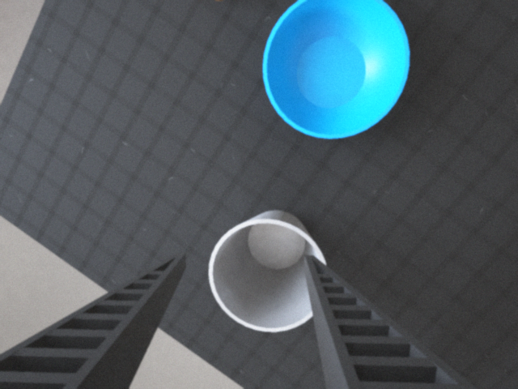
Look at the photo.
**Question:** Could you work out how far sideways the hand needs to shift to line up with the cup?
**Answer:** Close to 0.6 centimetres right.

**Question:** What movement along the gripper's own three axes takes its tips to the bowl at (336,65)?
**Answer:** To get to the bowl: 6.8 centimetres right, 10.5 centimetres up and 17.8 centimetres forward.

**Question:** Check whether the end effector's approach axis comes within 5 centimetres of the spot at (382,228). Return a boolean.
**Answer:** false

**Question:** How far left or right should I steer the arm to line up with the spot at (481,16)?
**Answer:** Just about 18.4 centimetres right.

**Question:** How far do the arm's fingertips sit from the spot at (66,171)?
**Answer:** The fingertips are 29.3 centimetres from the spot at (66,171).

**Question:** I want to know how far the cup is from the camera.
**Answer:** I'd say 31.4 centimetres.

